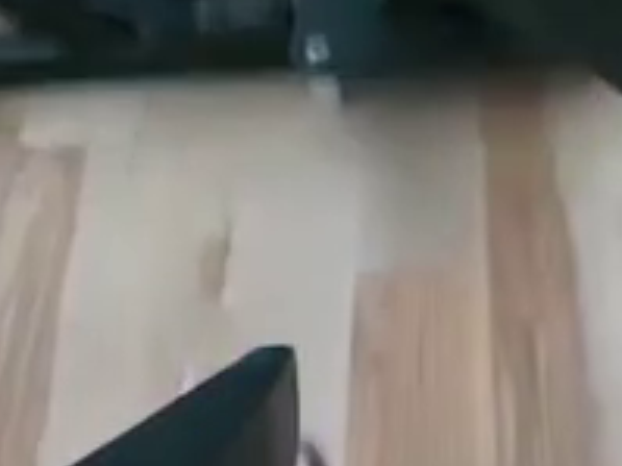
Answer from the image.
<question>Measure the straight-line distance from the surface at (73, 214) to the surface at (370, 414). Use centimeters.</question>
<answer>Around 14.0 centimetres</answer>
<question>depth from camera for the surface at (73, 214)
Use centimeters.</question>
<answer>Around 37.8 centimetres</answer>
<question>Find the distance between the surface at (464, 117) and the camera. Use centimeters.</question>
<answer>Around 37.6 centimetres</answer>
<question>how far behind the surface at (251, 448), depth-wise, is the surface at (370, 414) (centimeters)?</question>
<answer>Around 21.4 centimetres</answer>
